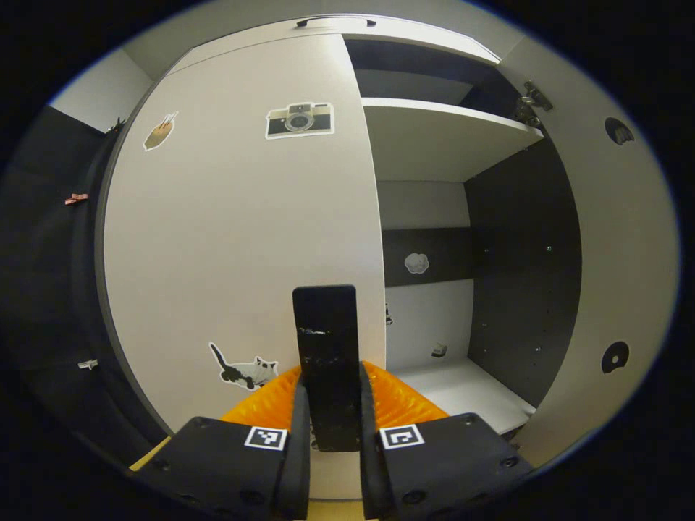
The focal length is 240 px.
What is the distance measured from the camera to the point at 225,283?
0.465 feet

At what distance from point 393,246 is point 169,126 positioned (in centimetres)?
41.8

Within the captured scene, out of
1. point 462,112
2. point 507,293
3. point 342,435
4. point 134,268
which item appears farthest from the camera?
point 507,293

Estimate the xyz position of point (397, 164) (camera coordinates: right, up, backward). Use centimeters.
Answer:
(8.4, 17.9, -34.7)

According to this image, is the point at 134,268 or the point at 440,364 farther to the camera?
the point at 440,364

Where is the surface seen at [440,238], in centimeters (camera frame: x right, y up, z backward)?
(19.0, 5.1, -44.5)

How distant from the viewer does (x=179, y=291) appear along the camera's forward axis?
0.459 ft

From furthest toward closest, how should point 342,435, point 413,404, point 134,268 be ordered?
point 134,268
point 342,435
point 413,404

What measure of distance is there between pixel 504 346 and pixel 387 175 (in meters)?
0.418

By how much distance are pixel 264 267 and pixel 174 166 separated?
131 mm

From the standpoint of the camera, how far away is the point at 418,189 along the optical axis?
0.440 metres

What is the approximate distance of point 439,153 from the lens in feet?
0.986

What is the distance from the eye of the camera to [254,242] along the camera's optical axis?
14.2 cm

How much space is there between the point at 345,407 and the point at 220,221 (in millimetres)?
158

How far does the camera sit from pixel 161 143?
5.34 inches

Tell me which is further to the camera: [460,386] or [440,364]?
[440,364]

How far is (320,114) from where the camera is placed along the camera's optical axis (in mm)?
143

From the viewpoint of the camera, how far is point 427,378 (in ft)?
1.310

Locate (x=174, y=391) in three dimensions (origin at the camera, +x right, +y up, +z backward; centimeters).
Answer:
(-16.6, -14.5, -14.2)

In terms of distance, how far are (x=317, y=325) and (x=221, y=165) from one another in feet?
0.471

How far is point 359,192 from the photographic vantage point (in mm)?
144

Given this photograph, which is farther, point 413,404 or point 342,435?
point 342,435

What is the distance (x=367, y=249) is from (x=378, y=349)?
7.7 cm
